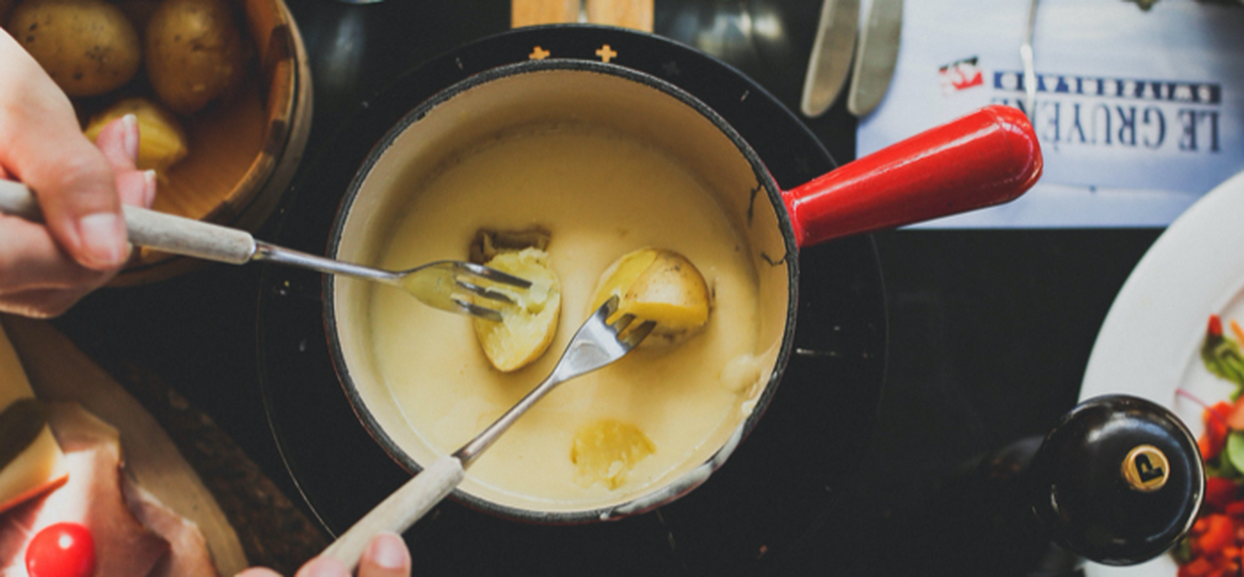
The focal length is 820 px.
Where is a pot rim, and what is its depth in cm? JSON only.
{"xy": [740, 428], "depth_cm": 36.3}
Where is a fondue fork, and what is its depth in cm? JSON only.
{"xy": [452, 467], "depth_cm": 33.1}
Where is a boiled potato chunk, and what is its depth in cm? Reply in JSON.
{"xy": [523, 315], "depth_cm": 44.1}
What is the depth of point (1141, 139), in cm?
58.9
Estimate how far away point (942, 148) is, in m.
0.358
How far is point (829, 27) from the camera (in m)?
0.552
